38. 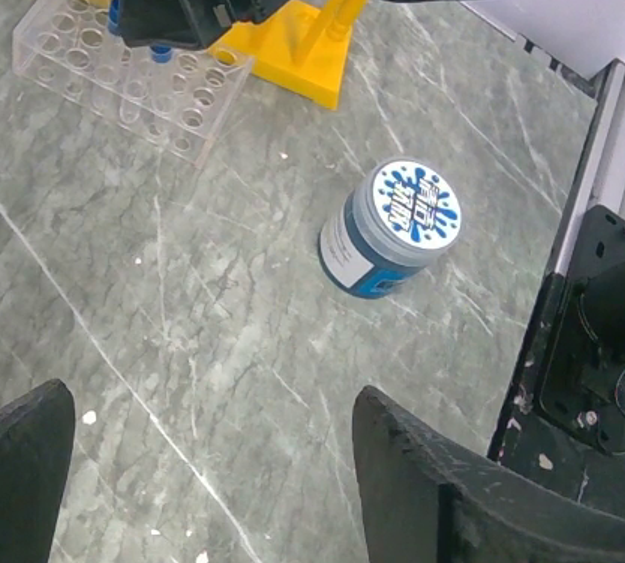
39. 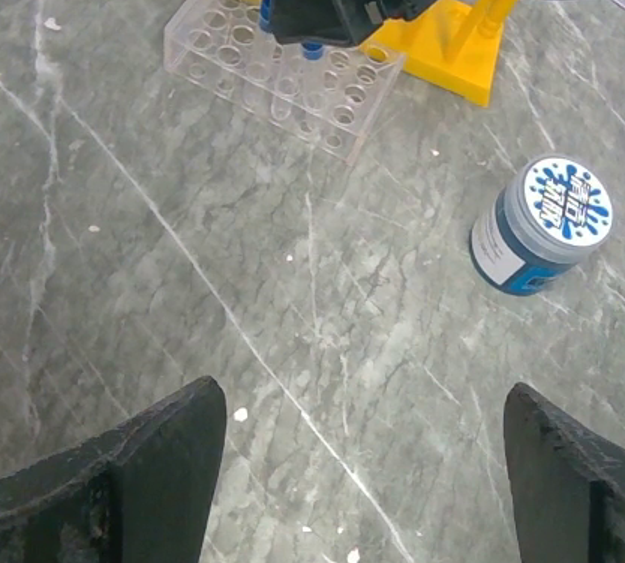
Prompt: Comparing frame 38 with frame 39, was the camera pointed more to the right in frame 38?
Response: Yes.

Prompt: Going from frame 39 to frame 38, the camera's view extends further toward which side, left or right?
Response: Right.

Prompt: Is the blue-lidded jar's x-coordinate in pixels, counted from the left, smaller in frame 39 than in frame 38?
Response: No.

